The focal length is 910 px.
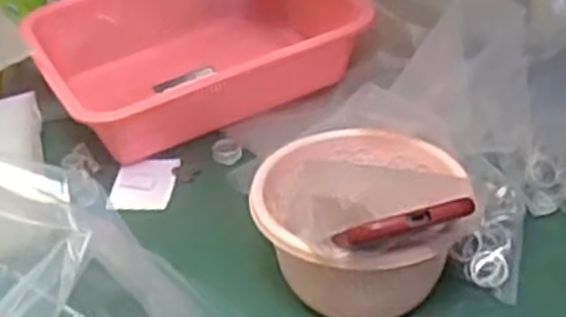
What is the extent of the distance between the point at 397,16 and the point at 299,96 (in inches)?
4.97

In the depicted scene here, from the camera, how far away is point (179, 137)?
0.846 metres

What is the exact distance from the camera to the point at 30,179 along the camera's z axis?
659mm

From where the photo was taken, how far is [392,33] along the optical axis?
2.980 feet

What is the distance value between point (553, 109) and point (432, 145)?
0.213m

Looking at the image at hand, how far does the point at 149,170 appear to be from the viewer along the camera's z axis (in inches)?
32.35

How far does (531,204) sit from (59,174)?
38.1 cm

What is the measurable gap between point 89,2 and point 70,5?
2.5 centimetres

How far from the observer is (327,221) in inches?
27.77

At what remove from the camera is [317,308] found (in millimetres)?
640

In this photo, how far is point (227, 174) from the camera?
0.813 m

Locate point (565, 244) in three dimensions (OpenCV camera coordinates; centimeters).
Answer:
(21.4, 6.5, 72.1)

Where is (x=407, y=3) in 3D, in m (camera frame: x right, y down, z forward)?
(0.121, -0.152, 0.905)

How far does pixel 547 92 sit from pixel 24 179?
475mm

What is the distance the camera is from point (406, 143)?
0.690 m

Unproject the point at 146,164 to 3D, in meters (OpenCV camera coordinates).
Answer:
(-0.125, 0.005, 0.827)

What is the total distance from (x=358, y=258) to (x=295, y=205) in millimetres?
106

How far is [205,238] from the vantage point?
2.455 feet
